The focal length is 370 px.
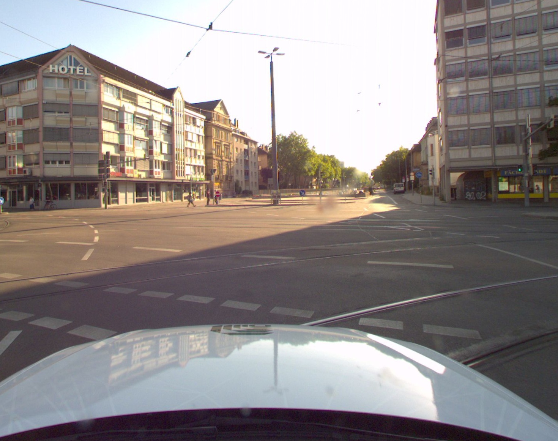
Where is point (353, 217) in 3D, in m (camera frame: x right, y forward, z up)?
(3.66, 19.57, 0.21)

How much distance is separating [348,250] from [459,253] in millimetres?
2339

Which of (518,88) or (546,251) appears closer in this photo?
(546,251)

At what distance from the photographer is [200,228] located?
14.7 meters

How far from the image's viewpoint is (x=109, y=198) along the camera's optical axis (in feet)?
148

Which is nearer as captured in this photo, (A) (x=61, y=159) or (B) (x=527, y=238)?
(B) (x=527, y=238)

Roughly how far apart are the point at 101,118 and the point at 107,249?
40.5 meters

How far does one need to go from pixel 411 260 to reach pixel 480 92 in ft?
109

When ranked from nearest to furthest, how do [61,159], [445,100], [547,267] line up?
[547,267] < [445,100] < [61,159]

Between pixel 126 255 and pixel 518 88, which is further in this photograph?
pixel 518 88

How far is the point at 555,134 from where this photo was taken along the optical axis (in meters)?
31.0

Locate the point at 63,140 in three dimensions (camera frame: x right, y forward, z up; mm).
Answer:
(-25905, 40616, 9427)

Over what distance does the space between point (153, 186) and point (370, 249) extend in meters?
54.8

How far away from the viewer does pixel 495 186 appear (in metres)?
35.1

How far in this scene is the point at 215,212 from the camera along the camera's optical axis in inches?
1011

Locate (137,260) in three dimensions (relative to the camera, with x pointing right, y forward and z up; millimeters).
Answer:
(-3208, 8049, -876)

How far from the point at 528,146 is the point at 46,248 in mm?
33628

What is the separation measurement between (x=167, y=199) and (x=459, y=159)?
41.4 m

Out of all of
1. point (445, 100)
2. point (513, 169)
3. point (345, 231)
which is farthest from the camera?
point (445, 100)

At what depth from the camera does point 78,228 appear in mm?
15598

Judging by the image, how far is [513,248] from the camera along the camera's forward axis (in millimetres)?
9458

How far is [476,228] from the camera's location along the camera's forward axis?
45.6 ft

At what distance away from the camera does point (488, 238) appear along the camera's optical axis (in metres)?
11.2
